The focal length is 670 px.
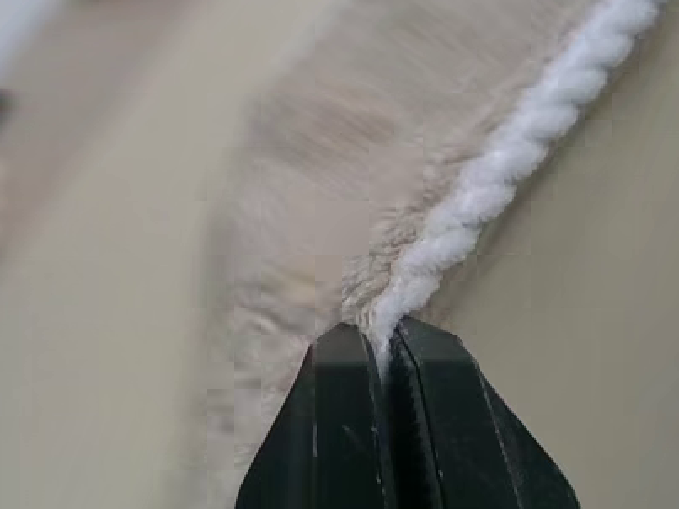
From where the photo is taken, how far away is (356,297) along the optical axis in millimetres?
101

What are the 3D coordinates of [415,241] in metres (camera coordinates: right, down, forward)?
(0.012, -0.002, 0.106)

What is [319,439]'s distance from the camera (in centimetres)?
6.7

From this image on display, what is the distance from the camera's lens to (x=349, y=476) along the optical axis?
0.06m

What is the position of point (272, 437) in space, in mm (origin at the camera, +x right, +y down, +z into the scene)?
(-7, 20, 70)

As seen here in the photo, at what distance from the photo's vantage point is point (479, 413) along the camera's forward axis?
71 mm

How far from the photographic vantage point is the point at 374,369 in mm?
79

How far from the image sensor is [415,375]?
0.08m

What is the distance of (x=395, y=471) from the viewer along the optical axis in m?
0.07

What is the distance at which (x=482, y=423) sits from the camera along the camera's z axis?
0.07 m

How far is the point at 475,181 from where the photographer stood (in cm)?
11.3

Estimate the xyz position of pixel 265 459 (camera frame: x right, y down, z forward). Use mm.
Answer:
(-8, 21, 67)
